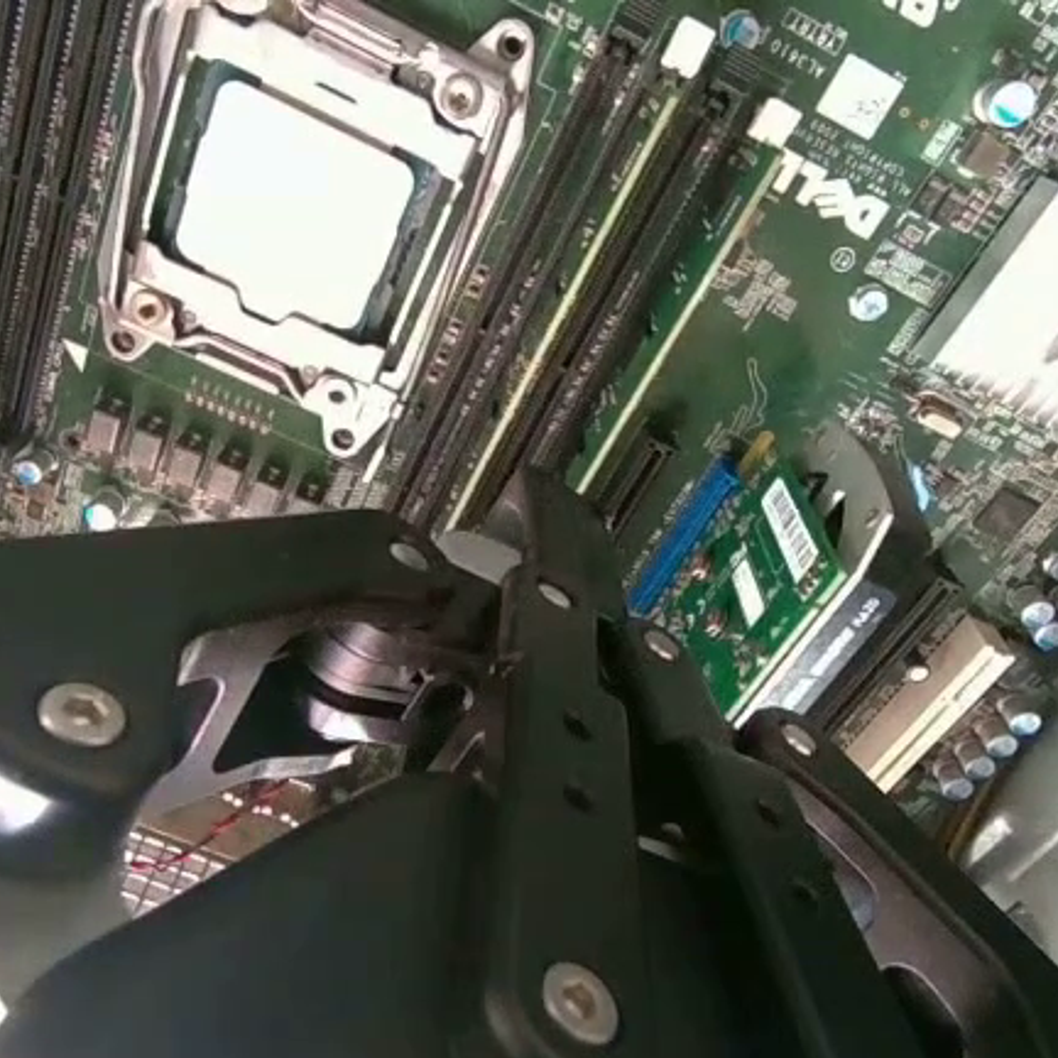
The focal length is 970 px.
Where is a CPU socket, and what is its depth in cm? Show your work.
Pixel: (319, 157)
Endpoints: (112, 186), (475, 246)
Size in the image = √((475 - 112)² + (246 - 186)²) = 368 px
Real size ≈ 7.9 cm
Depth = focal length × real size / size in the image = 970 × 7.9 / 368 = 20.8 cm
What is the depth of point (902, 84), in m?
0.190
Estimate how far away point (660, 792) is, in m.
0.108
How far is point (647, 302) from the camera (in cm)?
21.4
